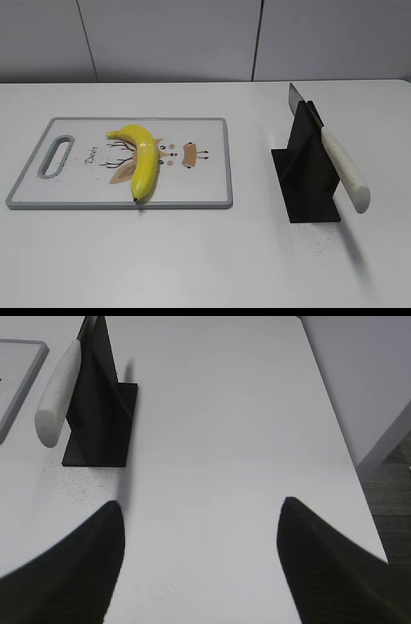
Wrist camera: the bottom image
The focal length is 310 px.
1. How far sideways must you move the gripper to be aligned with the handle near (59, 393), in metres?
0.119 to the left
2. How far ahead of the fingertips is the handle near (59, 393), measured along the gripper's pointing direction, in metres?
0.172
